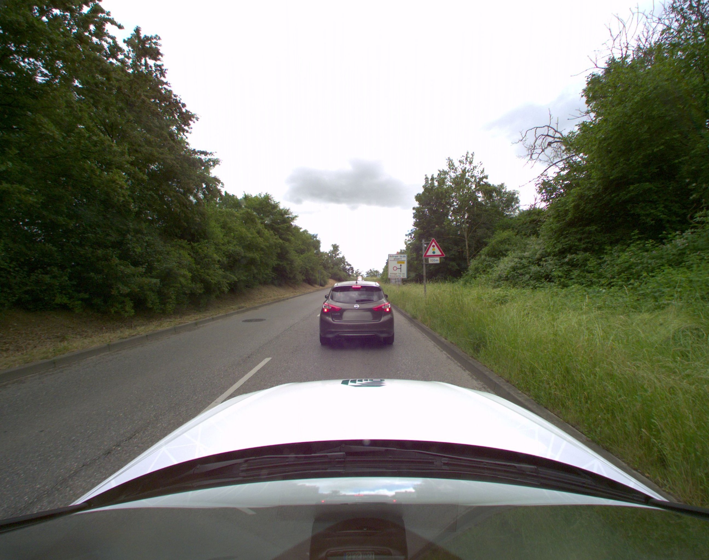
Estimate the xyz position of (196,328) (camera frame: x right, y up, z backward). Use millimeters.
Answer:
(-5180, -1566, -8418)

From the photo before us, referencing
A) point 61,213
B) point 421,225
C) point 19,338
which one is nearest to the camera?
point 19,338

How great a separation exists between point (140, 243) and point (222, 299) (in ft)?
20.5

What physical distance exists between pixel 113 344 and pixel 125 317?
315 cm

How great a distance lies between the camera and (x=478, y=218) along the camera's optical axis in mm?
30222

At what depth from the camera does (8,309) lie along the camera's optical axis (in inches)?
227

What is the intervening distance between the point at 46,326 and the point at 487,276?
62.3 ft

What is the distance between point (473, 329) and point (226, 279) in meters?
11.6

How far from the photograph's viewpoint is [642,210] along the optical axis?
10.2 meters

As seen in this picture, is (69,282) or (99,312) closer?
(69,282)

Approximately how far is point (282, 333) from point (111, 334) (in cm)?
426

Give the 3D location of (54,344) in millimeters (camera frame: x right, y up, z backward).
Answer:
(-6654, -1416, -5778)

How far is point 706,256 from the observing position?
22.4ft

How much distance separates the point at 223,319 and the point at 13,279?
17.2 ft

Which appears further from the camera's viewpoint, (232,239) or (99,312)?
(232,239)

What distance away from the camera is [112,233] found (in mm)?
8073

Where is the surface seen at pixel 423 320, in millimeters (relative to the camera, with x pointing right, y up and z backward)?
(2010, -1323, -8387)

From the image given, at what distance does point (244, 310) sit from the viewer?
12.6m

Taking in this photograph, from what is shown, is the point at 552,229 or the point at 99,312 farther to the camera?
the point at 552,229

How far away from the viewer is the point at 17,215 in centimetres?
617

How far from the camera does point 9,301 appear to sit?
6238 millimetres

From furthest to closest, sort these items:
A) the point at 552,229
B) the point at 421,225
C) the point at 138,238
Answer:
1. the point at 421,225
2. the point at 552,229
3. the point at 138,238

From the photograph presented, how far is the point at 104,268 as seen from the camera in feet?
25.5
